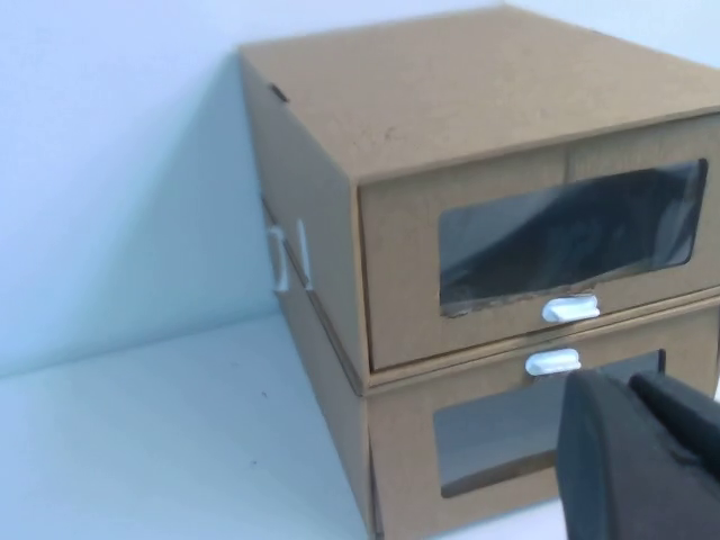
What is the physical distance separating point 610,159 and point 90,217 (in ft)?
1.68

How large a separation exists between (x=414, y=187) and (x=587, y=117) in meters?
0.12

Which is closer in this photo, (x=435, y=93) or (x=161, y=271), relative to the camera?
(x=435, y=93)

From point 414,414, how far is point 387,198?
6.15 inches

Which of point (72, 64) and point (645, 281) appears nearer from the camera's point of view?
point (645, 281)

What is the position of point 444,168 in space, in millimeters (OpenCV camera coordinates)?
(49, -60, 376)

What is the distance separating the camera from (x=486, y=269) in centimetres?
43.3

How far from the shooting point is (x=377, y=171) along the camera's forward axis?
0.37 meters

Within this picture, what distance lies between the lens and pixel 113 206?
70.3 centimetres

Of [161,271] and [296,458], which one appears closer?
[296,458]

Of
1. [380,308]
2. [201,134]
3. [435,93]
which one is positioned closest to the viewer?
[380,308]

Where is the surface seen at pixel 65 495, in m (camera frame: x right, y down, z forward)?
(-0.242, 0.183, 0.577)

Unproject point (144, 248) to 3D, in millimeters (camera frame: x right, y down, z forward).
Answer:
(-224, -30, 732)

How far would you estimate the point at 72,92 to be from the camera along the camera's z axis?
645mm

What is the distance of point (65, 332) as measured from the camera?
2.438 ft

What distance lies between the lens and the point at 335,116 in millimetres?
460

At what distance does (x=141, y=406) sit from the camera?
0.67m

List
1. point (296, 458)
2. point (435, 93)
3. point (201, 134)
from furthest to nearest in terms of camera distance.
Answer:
point (201, 134)
point (296, 458)
point (435, 93)

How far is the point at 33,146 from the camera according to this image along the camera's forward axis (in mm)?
656

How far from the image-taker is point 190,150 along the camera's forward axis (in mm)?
702

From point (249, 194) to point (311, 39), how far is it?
173 mm

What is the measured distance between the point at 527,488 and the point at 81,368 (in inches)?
18.78

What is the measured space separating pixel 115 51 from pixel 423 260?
40.7 centimetres
